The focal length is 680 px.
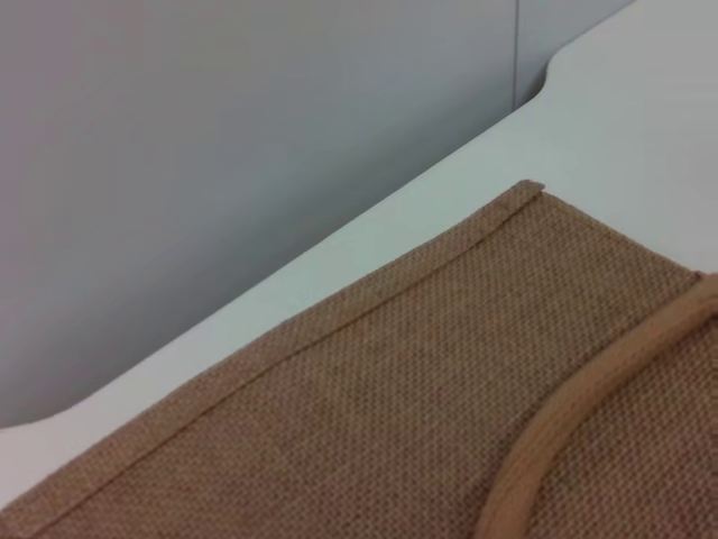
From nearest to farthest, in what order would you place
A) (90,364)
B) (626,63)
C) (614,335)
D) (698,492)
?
(698,492), (614,335), (90,364), (626,63)

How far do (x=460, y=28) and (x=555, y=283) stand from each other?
0.511 ft

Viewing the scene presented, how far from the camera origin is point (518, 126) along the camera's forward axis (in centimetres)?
40.8

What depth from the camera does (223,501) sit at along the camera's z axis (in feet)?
0.82

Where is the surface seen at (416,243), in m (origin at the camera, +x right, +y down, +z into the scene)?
(0.033, -0.015, 0.344)

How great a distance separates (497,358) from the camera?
0.28 m

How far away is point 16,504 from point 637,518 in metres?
0.22

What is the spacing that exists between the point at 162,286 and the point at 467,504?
0.602 feet

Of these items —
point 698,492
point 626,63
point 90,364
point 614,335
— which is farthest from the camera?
point 626,63

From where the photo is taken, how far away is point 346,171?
0.38 metres

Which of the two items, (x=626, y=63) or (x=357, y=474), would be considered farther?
(x=626, y=63)

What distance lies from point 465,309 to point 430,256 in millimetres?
36

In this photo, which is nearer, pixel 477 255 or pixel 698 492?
pixel 698 492

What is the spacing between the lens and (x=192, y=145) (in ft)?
1.01

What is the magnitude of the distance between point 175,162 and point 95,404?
112mm

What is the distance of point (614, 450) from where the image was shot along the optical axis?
249 mm

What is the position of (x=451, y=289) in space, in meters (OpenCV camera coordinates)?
(0.046, 0.008, 0.313)

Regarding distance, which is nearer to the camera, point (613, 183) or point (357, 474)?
point (357, 474)

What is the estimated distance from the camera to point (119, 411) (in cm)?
29.3

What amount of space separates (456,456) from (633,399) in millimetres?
72

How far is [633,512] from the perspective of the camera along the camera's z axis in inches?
9.14

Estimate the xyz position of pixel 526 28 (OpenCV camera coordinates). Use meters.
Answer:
(0.104, -0.145, 0.410)

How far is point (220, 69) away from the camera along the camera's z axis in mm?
296
